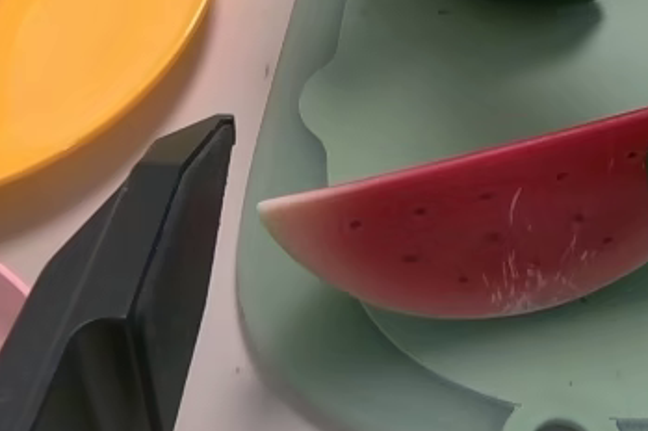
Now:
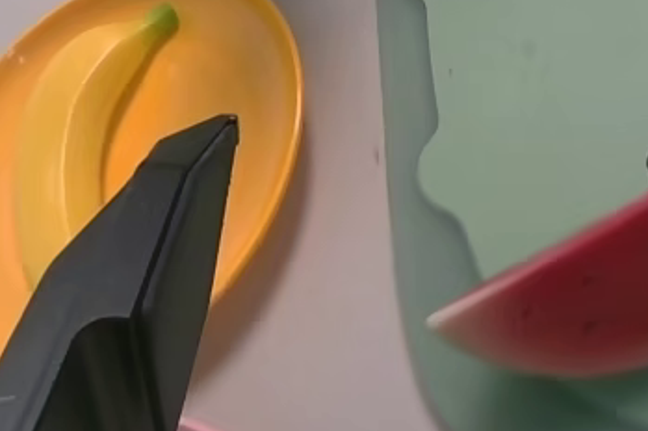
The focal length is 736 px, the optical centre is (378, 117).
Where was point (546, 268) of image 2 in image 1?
[385, 182]
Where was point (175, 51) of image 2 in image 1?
out of view
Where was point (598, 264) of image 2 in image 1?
[434, 194]
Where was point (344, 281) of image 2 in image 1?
hidden
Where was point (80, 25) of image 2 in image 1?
out of view
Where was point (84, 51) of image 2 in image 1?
out of view
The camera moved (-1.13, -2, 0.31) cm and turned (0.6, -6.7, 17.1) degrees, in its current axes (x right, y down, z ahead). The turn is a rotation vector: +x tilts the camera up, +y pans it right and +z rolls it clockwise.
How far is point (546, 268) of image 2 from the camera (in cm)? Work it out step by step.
Match in image 1: (385, 182)
Lens distortion: small
With the camera's turn undone = (385, 182) rotated by (-0.6, 6.7, -17.1) degrees = (491, 172)
Parallax in y = 172 - 268 = -96 px
Pixels from centre = 172 - 117 = 55 px
Depth = (focal length * move down - pixels from centre * move ahead) / parallax = (736 * (-2) - 55 * 0.31) / (-96) = (-1472 - 17.05) / (-96) = -1489.05 / (-96) = 15.5 cm
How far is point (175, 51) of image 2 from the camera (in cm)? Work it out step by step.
Match in image 1: out of view, so can't triangulate
Depth by eye ≈ 31.9 cm
